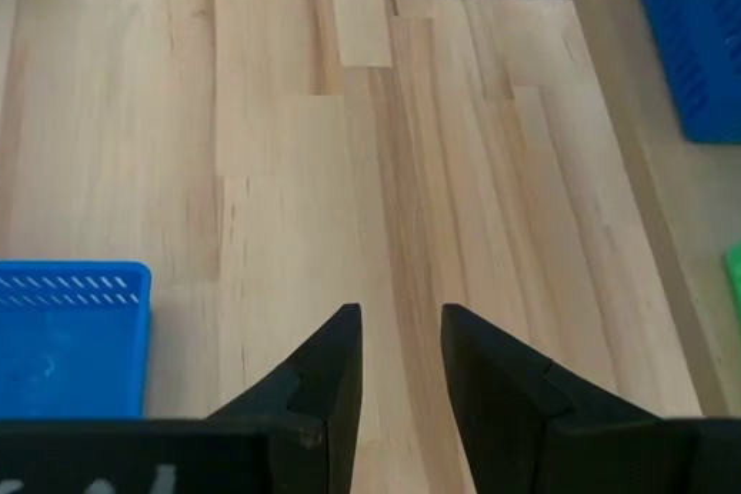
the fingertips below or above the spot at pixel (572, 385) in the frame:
above
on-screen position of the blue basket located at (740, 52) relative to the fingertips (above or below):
above
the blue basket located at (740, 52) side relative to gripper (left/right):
right
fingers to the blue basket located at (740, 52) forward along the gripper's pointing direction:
7.4 centimeters
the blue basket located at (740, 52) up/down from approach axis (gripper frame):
up by 6.1 centimeters
